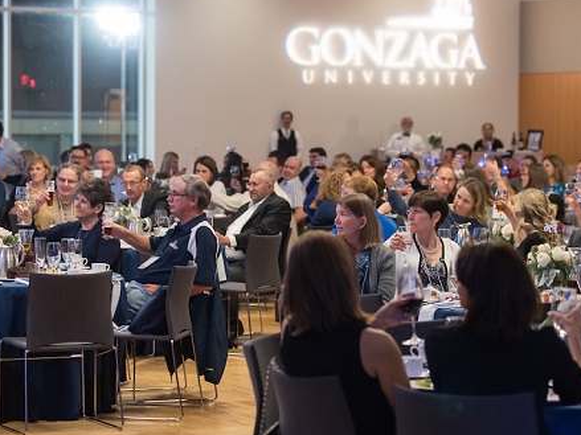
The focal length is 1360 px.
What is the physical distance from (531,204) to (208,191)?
78.5 inches

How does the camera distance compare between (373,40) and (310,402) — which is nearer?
(310,402)

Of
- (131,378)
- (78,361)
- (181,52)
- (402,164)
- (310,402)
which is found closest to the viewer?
(310,402)

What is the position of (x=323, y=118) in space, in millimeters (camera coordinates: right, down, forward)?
(512, -1537, 21106)

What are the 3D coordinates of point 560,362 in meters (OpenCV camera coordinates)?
(0.81, 0.44, 4.08)

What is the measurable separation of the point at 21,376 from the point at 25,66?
12538 millimetres

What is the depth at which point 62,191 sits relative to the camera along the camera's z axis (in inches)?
389

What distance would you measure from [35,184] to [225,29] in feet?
29.6

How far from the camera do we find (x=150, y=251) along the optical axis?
8.67 meters

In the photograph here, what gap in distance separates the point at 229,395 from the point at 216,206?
4.71 metres

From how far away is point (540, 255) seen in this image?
639cm

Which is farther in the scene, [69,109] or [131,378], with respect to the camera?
[69,109]

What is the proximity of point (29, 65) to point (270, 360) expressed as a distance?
15506mm

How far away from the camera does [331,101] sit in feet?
69.4

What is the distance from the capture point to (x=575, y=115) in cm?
2155

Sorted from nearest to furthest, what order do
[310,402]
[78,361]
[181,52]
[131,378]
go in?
1. [310,402]
2. [78,361]
3. [131,378]
4. [181,52]

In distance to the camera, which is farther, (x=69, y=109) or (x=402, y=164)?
(x=69, y=109)

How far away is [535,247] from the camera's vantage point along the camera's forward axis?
6514mm

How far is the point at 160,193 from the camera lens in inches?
458

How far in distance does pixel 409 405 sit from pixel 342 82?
17.4m

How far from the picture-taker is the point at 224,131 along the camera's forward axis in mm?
20353

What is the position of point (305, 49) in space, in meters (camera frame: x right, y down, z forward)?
(0.22, -2.58, 20.91)

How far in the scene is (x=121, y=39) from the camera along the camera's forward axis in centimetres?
2010
